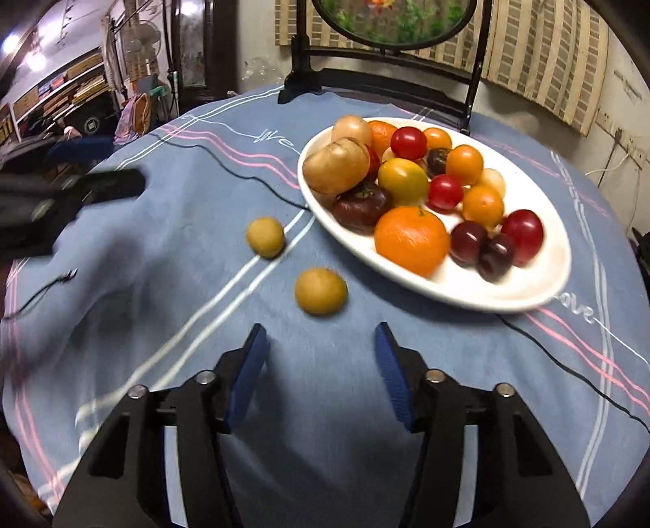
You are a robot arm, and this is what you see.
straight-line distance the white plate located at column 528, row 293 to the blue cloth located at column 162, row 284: 24.4 cm
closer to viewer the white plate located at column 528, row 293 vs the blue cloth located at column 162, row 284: the white plate
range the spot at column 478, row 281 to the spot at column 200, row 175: 26.4 cm
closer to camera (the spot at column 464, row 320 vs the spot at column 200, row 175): the spot at column 464, row 320
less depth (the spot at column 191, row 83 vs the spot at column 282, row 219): the spot at column 282, row 219
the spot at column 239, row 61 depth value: 110.2 cm
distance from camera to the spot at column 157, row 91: 110.7 cm
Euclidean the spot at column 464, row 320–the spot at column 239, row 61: 172.4 cm
